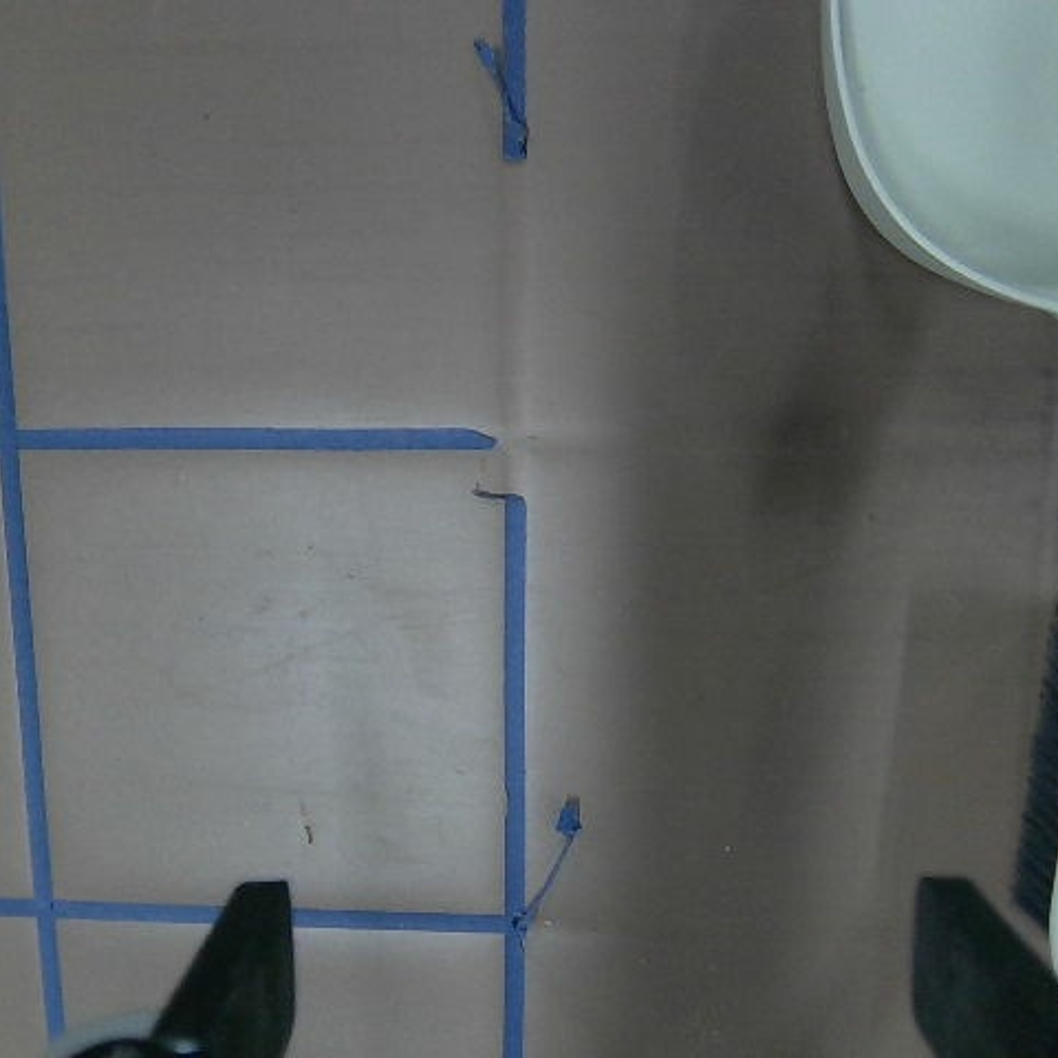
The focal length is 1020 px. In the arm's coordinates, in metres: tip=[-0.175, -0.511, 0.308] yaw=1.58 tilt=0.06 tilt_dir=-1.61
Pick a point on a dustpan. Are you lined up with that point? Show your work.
Dustpan: at (1034, 133)
Spot straight below the gripper: (605, 580)
Error right in the picture: about 0.187 m
Error up in the picture: about 0.192 m
Picture right, in the arm's axes = (cos(yaw), sin(yaw)) = (cos(1.58), sin(1.58)) = (-0.009, 1.000)
Picture up, in the arm's axes = (-sin(yaw), cos(yaw)) = (-1.000, -0.009)
Move = error right * picture right + error up * picture up = 0.187 * (-0.009, 1.000) + 0.192 * (-1.000, -0.009) = (-0.194, 0.185) m
Target = tip + move = (-0.175, -0.511) + (-0.194, 0.185) = (-0.369, -0.326) m
Length of the move = sqrt((-0.194)^2 + 0.185^2) = 0.268 m
Lined up (within 0.02 m)? 0.268 >= 0.02, so no
